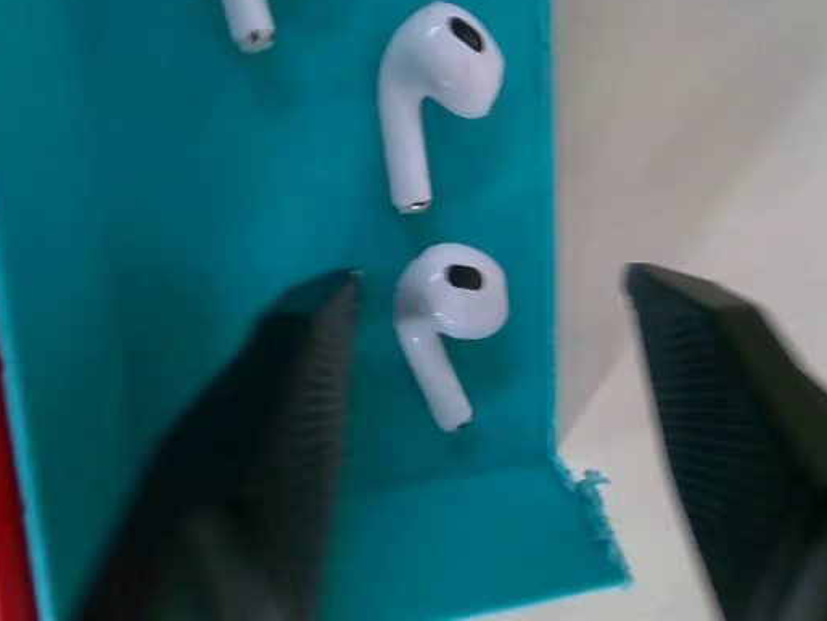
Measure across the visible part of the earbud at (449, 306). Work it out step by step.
Physical span ≈ 2.9 cm
Edge pixels: (421, 386), (472, 247)
Apparent span = √((472 - 421)² + (386 - 247)²) = 148 px
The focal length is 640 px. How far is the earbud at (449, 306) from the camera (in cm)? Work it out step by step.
Depth = focal length × physical span / apparent span = 640 × 2.9 / 148 = 12.5 cm
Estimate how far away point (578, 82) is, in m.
0.119
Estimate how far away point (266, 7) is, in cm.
10.5
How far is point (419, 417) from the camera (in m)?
0.127
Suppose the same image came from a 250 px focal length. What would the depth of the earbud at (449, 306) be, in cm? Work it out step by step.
Depth = focal length × physical span / apparent span = 250 × 2.9 / 148 = 4.9 cm
